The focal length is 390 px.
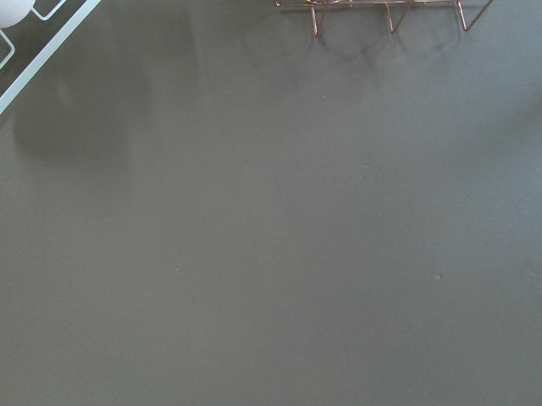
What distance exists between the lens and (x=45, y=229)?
1.276 feet

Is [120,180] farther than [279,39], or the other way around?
[279,39]

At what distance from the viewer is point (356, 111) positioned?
435mm

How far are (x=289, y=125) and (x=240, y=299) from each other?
191mm

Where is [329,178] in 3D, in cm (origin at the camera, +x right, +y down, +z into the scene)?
(6.1, -2.8, 41.8)

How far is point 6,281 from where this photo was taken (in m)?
0.377

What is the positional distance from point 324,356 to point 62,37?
0.436 m

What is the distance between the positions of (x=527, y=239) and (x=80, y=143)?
48.1cm

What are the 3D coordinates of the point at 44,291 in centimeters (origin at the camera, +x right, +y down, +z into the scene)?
(-21.8, 8.3, 37.7)

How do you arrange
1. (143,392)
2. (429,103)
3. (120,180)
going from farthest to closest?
(429,103), (120,180), (143,392)

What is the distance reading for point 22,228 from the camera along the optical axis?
38.8 centimetres

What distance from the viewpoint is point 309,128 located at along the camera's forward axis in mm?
428

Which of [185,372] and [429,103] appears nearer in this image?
[185,372]

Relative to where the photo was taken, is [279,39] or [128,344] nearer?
[128,344]

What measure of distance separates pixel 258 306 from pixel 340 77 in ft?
0.871

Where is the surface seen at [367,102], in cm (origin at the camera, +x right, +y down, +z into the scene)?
(10.6, -11.4, 43.8)

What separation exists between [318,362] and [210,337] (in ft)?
0.348

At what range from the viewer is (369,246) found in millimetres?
405

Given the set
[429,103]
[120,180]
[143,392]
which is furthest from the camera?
[429,103]

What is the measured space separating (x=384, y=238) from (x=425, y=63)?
0.211m

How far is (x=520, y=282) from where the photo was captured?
0.407m

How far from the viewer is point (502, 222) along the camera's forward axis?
41.9 cm

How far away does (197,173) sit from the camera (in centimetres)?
41.0
